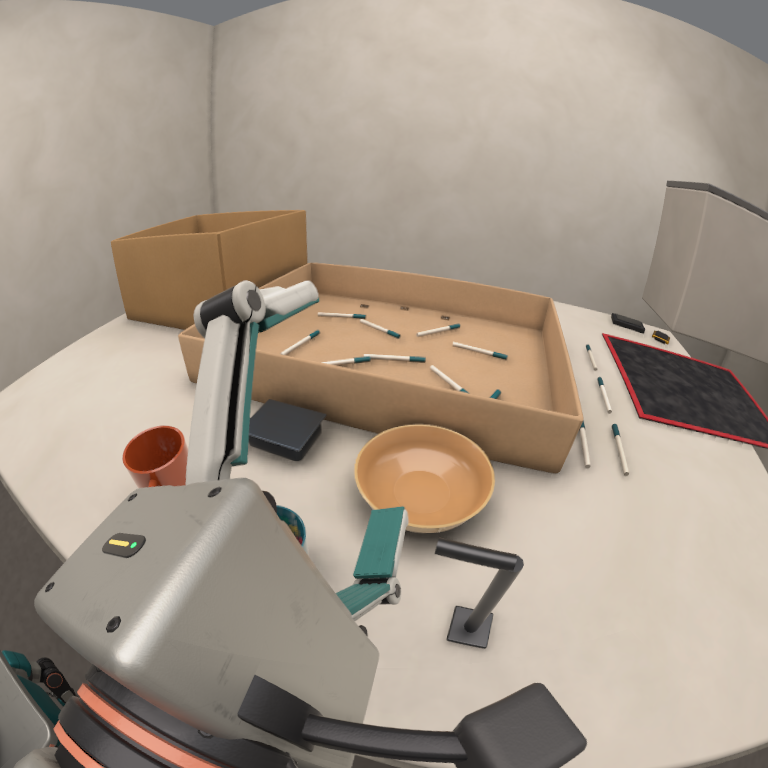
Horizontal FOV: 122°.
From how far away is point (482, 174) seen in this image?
1.907 m

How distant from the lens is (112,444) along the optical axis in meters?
0.510

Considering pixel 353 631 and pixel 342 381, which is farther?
pixel 342 381

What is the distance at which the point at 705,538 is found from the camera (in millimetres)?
367

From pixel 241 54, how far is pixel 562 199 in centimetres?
258.6

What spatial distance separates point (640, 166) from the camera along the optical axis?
151.2 cm

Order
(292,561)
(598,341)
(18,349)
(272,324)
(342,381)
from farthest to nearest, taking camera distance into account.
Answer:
(18,349) → (598,341) → (342,381) → (272,324) → (292,561)

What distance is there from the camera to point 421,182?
205.4 centimetres

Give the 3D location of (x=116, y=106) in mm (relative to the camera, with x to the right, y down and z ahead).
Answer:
(-1709, -1773, 1366)

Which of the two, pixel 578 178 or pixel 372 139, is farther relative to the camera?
pixel 372 139

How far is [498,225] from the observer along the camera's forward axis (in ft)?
6.710

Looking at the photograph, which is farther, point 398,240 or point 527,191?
point 398,240

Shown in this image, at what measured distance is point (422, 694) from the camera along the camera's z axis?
0.834ft

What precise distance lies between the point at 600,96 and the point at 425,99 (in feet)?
3.551

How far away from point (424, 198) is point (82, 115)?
90.21 inches

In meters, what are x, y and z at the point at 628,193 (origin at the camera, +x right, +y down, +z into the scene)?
(1.483, -1.156, 1.632)

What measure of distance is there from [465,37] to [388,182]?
113.3 centimetres

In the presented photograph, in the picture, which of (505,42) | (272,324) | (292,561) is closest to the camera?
(292,561)

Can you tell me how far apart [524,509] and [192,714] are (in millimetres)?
482

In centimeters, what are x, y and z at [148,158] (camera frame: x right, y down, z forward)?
(-163.8, -156.8, 179.8)

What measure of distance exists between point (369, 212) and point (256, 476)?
2203 millimetres

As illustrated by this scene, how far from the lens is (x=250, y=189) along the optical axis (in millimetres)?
2420

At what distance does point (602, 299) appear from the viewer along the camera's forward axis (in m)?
2.037
